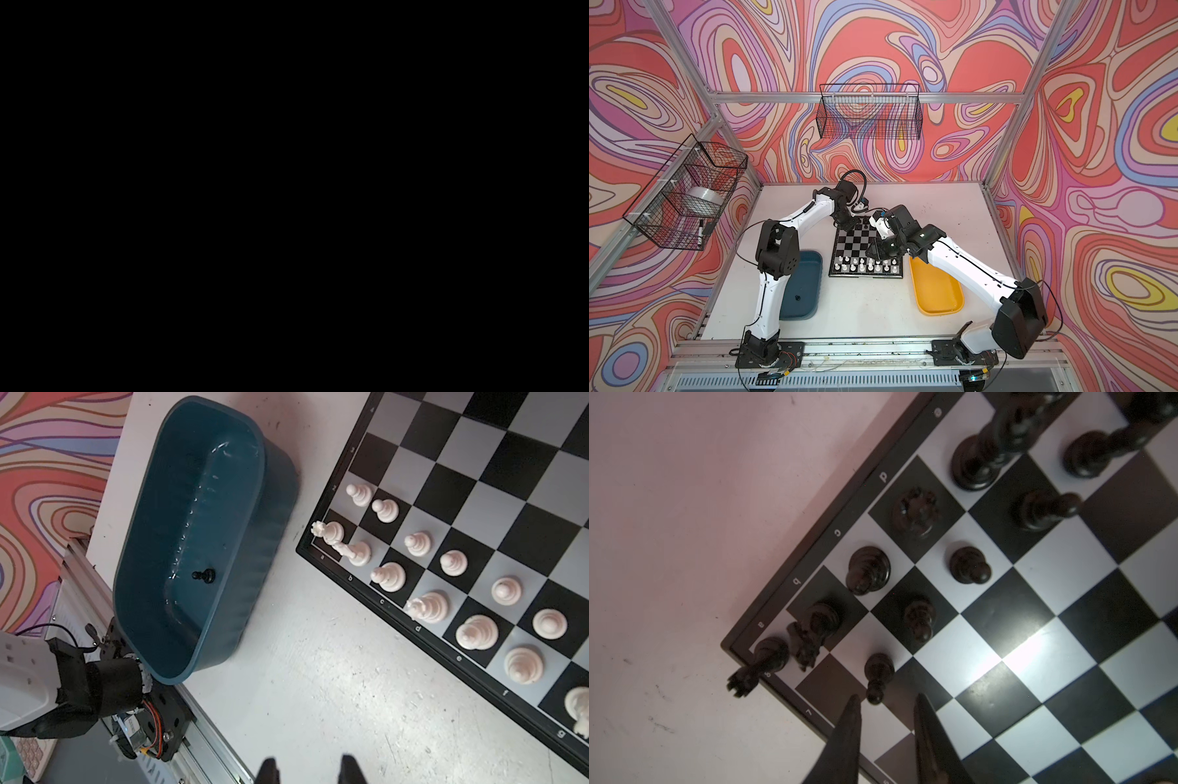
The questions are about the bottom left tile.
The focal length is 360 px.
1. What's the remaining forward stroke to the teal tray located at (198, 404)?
About 12.2 inches.
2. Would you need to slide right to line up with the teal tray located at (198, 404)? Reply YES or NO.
NO.
